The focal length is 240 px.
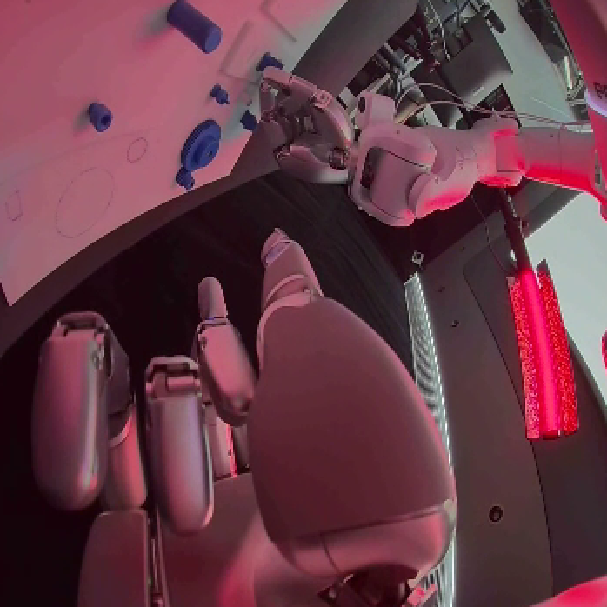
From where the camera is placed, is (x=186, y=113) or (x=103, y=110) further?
(x=186, y=113)

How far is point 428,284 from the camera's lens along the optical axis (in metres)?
2.480

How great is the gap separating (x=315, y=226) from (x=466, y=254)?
1.812 meters

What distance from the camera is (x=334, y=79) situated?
49.1 cm

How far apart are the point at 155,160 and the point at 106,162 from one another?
68 millimetres

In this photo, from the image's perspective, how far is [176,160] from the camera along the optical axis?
9.56 inches

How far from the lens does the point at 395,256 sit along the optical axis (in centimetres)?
270.9

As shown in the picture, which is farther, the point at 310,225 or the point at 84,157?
the point at 310,225

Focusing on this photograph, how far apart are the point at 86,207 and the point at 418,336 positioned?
7.775 ft

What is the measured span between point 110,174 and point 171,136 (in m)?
0.075

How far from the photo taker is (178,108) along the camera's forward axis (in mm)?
182

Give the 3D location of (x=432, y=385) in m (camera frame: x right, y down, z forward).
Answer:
(1.011, 0.482, 1.641)

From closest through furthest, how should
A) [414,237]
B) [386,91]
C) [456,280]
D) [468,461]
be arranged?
[468,461] < [386,91] < [456,280] < [414,237]

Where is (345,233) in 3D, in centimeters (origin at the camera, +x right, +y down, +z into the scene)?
(37.3, -49.5, 205.3)

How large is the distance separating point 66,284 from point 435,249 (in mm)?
3133

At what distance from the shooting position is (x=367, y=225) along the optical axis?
105.24 inches

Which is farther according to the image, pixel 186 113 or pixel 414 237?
pixel 414 237

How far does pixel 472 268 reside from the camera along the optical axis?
2067 mm

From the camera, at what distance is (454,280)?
7.139ft

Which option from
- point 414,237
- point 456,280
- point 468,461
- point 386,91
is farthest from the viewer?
point 414,237

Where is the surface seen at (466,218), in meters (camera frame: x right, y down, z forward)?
(2.007, -0.864, 2.473)

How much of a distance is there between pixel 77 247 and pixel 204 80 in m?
0.187

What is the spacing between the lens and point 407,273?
2743 mm
